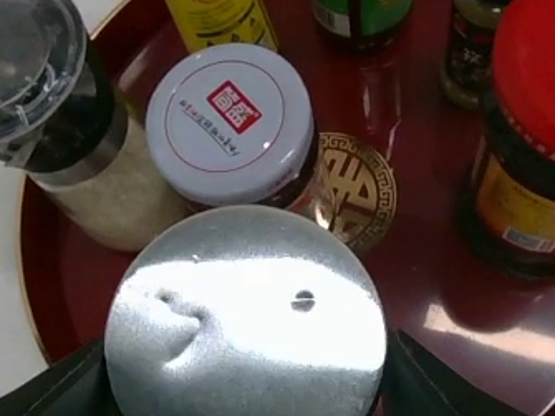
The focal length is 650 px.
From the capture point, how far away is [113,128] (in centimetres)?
24.5

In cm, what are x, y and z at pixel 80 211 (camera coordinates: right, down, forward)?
(-8.5, 0.2, 28.2)

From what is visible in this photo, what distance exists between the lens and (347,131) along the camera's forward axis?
13.14 inches

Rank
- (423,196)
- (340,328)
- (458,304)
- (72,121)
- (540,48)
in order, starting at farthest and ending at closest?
(423,196) → (458,304) → (72,121) → (540,48) → (340,328)

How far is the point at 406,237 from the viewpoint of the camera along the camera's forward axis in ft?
1.015

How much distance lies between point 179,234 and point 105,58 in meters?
0.248

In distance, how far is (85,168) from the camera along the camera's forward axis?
246mm

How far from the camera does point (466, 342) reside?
0.287 m

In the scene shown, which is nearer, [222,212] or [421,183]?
[222,212]

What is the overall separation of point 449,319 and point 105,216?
6.33 inches

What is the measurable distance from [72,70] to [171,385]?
0.120 meters

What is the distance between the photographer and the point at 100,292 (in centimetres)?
32.6

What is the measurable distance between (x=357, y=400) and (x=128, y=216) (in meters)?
0.185

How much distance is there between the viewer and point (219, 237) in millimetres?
140

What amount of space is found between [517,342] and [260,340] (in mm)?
187

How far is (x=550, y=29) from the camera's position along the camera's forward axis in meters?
0.183

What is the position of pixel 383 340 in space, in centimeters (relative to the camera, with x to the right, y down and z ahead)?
(2.2, 2.7, 13.2)

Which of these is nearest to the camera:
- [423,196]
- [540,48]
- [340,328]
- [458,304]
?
[340,328]

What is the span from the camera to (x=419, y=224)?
31.0 centimetres

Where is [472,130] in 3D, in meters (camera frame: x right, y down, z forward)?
(0.095, -0.037, 0.322)

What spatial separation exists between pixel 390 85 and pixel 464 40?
0.202 ft

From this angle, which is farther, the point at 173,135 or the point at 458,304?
the point at 458,304

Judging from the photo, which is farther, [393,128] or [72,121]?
[393,128]
